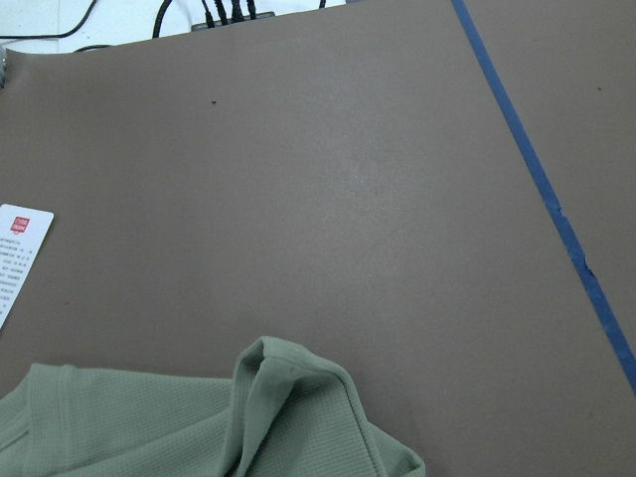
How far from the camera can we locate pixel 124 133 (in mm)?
343

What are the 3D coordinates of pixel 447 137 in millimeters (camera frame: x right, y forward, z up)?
(94, 337, 73)

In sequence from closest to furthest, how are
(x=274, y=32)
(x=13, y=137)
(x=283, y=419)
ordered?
(x=283, y=419) → (x=13, y=137) → (x=274, y=32)

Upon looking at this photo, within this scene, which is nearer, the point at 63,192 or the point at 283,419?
the point at 283,419

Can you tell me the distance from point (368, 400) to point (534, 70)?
0.928ft

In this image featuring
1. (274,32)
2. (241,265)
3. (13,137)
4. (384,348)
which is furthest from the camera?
(274,32)

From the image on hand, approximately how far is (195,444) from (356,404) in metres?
0.092

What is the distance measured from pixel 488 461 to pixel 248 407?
5.26 inches

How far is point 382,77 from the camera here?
1.185ft

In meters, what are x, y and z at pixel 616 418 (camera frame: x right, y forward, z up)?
(0.167, 0.257, -0.102)

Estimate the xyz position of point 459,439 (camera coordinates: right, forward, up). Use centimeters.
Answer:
(7.8, 25.5, -11.2)

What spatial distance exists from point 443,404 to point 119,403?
18.6 centimetres

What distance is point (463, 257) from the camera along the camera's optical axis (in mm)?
298

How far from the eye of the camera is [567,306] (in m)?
0.284

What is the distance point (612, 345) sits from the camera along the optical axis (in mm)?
273

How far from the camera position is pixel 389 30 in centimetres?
38.1

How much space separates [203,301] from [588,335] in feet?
0.776

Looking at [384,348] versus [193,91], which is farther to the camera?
[193,91]

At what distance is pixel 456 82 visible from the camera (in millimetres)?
357

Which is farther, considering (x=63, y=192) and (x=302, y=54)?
(x=302, y=54)

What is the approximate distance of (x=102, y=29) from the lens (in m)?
0.533

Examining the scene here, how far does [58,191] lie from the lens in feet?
1.062

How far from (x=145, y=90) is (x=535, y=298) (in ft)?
1.048
